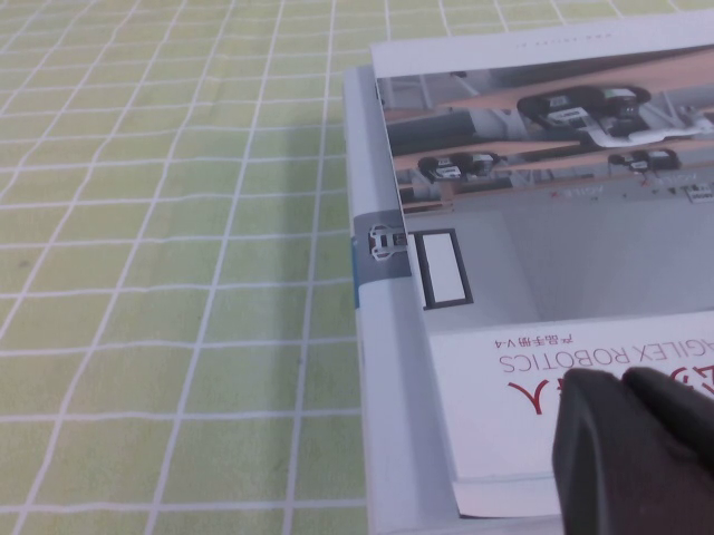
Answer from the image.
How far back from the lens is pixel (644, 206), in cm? 27.5
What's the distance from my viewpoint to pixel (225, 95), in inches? 19.7
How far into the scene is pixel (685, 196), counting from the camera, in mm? 279
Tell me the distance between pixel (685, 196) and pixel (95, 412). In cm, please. 26.2
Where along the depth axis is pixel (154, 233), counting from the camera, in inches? 15.1
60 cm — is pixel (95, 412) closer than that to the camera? Yes
